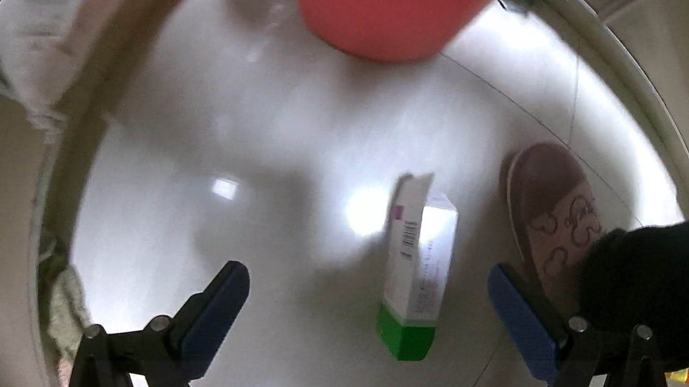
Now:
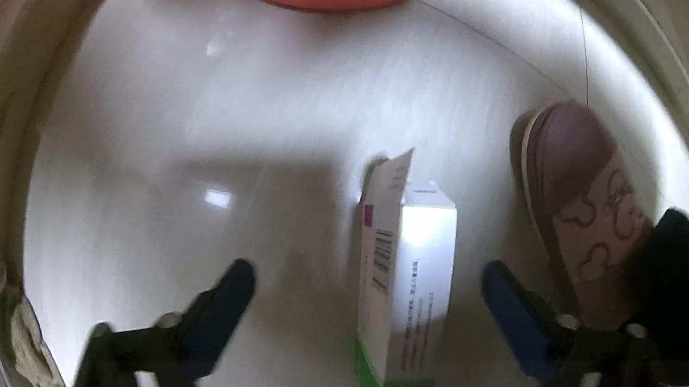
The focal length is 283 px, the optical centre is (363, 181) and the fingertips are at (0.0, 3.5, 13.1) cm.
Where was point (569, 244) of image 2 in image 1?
[537, 246]
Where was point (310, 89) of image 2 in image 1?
[359, 120]
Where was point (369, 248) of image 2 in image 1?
[398, 233]
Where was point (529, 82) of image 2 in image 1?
[522, 123]
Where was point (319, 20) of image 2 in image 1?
[367, 66]
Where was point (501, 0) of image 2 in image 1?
[508, 55]
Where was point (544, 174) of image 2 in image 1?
[522, 194]
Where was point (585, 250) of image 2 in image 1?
[548, 251]
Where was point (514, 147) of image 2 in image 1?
[503, 173]
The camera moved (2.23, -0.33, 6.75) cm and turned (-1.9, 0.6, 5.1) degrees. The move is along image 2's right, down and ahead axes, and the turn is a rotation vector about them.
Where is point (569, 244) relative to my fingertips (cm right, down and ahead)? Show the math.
In image 1: (537, 246)
Lens distortion: too large to triangulate
Depth ≈ 15.9 cm
Right of the camera ≈ 14.7 cm
Down from the camera ≈ 4.5 cm
Offset = (right, down, depth) - fingertips = (14.7, 4.5, 15.9) - (0.0, 3.5, 13.1) = (14.7, 1.0, 2.8) cm
Between the fingers? no
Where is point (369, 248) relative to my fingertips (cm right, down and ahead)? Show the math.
In image 1: (398, 233)
Lens distortion: small
Without the rotation = (398, 233) rotated by (1.9, -0.6, -5.1) degrees = (399, 220)
Parallax in x = 399 - 369 = 30 px
Pixels from centre = 399 - 363 = 36 px
Depth = (focal length * move right - pixels from centre * move ahead) / parallax = (283 * 2.23 - 36 * 6.75) / 30 = (631.09 - 243) / 30 = 388.09 / 30 = 12.9 cm
Right of the camera = (x - centre x) * depth / focal length = (369 - 363) * 12.9 / 283 = 0.3 cm
Down from the camera = (y - centre y) * depth / focal length = (248 - 181) * 12.9 / 283 = 3.1 cm
Offset = (right, down, depth) - fingertips = (0.3, 3.1, 12.9) - (0.0, 3.5, 13.1) = (0.3, -0.4, -0.2) cm
Between the fingers? yes
